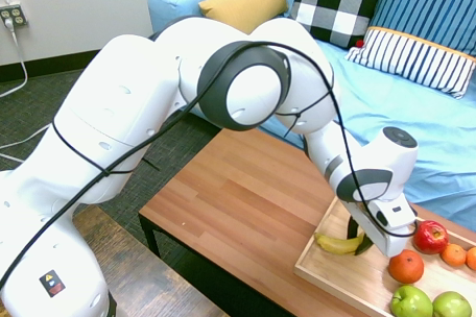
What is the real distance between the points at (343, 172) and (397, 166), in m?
0.103
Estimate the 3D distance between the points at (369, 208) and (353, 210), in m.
0.095
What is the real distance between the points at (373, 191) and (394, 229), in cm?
12.9
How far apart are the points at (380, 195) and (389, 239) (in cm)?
12.1
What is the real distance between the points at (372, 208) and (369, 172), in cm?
13.7
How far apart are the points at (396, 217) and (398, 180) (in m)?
0.078
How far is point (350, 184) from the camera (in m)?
0.761
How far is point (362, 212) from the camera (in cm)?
92.8
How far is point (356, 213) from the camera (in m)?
0.951
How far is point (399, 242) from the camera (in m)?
0.853
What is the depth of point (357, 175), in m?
0.756
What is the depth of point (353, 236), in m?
0.999
